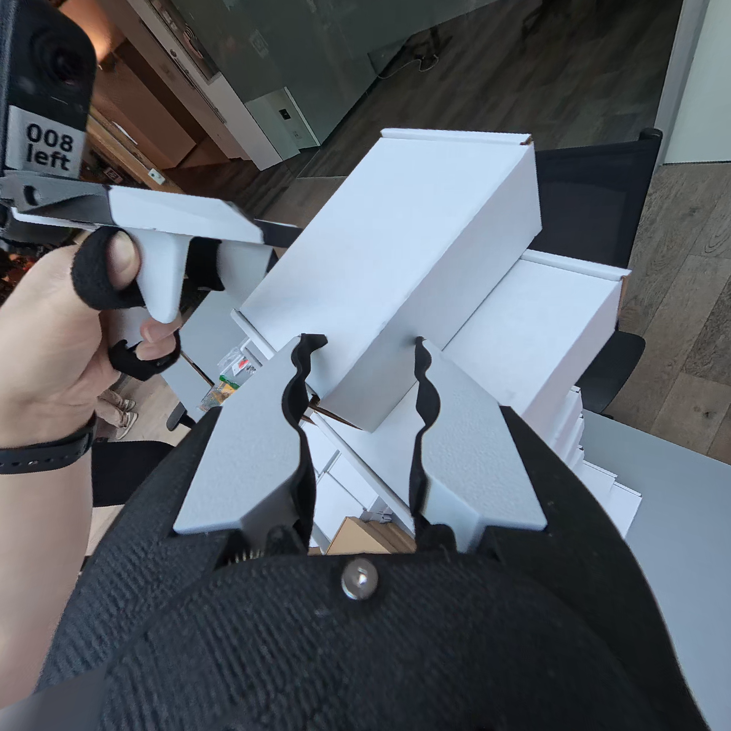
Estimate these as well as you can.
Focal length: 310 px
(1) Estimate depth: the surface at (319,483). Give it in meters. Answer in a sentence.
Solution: That's 0.794 m.
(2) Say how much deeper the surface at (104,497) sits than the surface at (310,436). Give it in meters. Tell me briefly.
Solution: 0.285 m, approximately.
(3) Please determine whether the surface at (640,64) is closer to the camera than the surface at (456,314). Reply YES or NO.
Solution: NO
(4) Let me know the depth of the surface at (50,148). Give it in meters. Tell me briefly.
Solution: Depth: 0.174 m.
